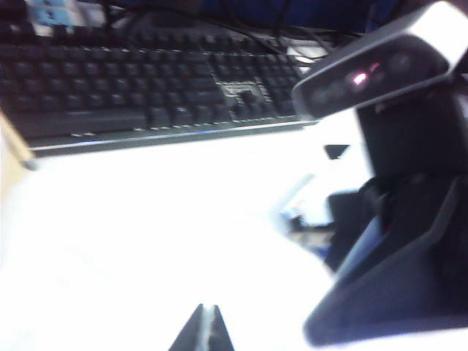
From the hand's current position, the keyboard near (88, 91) is to the left.
The approach depth from the fingertips to the keyboard is about 244 millimetres.
